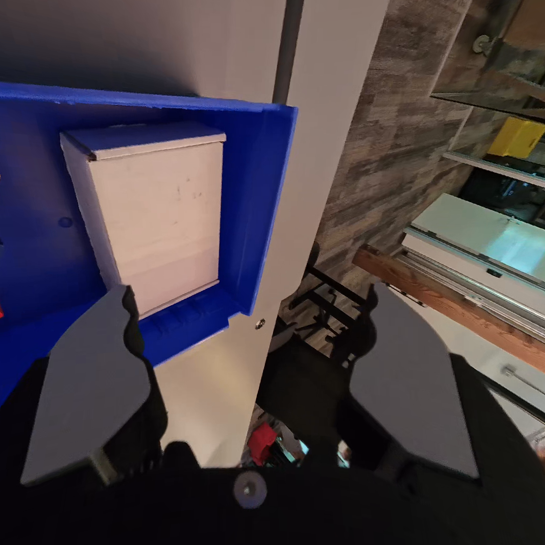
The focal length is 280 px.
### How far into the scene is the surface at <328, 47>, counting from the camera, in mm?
About 345 mm.

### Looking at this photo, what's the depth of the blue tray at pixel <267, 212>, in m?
About 0.262 m.

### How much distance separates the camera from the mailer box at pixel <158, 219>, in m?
About 0.228 m.

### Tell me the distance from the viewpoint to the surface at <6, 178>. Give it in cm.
About 18.7 cm.

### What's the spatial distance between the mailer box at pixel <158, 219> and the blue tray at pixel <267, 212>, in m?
About 0.095 m.

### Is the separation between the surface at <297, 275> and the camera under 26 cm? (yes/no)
No.

